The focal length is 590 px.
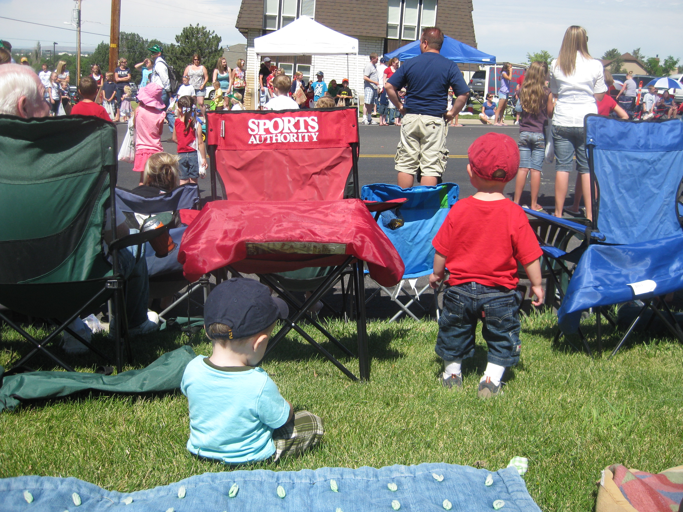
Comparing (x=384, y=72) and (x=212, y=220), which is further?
(x=384, y=72)

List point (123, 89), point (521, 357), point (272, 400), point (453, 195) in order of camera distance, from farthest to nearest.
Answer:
point (123, 89) > point (453, 195) > point (521, 357) > point (272, 400)

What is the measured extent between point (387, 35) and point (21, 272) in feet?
110

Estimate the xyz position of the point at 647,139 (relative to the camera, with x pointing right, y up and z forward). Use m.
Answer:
(2.11, 0.80, 4.05)

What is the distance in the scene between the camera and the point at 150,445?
2545 mm

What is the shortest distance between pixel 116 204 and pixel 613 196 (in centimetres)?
337

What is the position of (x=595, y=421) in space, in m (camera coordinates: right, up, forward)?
(1.21, -0.79, 2.81)

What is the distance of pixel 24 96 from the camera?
3.51 metres

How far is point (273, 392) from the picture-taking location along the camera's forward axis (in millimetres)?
2277

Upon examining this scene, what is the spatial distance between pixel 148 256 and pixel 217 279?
912mm

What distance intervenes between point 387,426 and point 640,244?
6.69 ft

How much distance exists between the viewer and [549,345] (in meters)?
3.84

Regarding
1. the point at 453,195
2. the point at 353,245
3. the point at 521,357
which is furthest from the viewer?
the point at 453,195

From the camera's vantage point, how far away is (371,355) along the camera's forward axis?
3668 mm

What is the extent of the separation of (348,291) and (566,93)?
3902 millimetres

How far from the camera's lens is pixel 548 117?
7230 mm

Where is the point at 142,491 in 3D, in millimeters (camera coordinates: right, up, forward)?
(-743, -879, 2193)

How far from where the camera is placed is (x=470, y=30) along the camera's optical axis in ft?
117

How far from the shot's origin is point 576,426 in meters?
2.79

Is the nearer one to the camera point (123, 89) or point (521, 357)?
point (521, 357)

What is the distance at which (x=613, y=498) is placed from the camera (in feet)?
6.73

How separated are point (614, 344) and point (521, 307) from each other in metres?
0.92

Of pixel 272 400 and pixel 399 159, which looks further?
pixel 399 159
